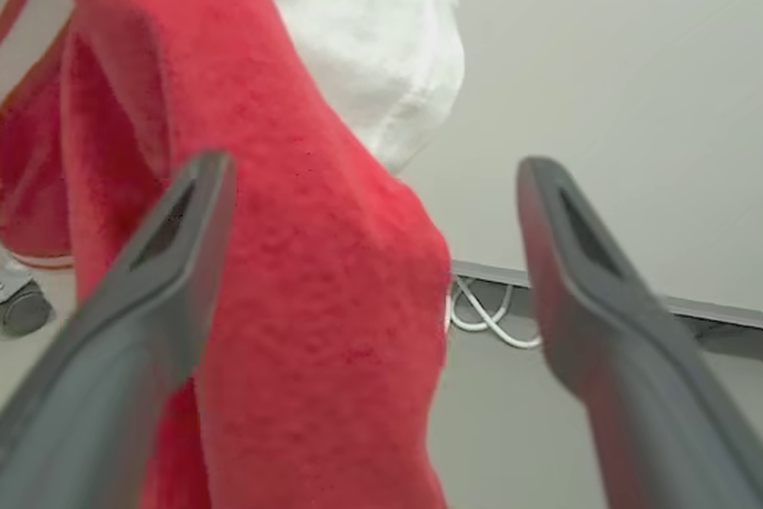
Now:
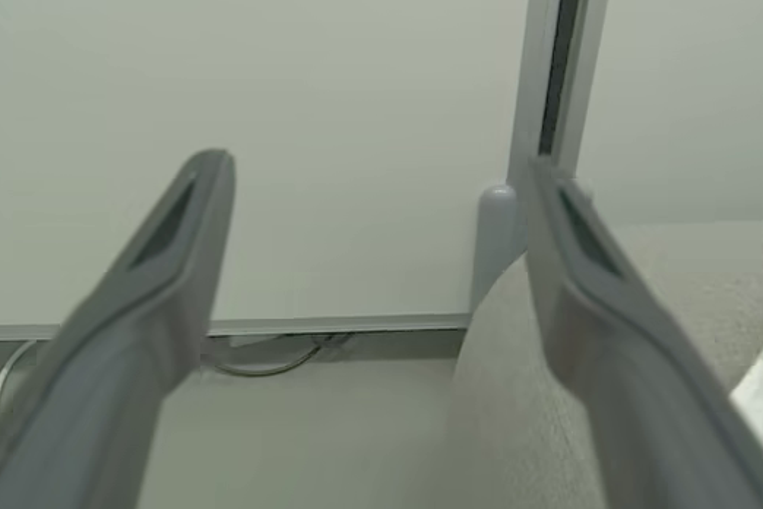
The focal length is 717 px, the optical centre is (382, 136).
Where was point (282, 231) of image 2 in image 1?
[697, 211]
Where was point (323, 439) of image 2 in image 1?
hidden
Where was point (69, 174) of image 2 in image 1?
[495, 126]
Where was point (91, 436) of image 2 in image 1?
on the gripper
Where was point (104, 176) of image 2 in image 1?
[528, 132]
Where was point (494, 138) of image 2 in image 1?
out of view
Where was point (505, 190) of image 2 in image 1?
out of view
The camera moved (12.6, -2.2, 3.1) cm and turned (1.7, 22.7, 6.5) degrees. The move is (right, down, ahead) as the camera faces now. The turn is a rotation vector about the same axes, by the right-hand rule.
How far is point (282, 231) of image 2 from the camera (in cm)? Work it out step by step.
In image 1: (697, 211)
Lens distortion: small
Without the rotation = (697, 211) rotated by (-1.7, -22.7, -6.5) degrees = (403, 208)
Disparity in x = 403 - 282 = 121 px
Pixels from centre = 403 - 382 = 21 px
Depth = (focal length * move right - pixels from centre * move ahead) / disparity = (717 * 12.6 - 21 * 3.1) / 121 = (9034.2 - 65.1) / 121 = 8969.1 / 121 = 74.1 cm
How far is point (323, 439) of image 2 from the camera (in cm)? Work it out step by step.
In image 1: hidden, so can't triangulate
Depth by eye ≈ 73.6 cm
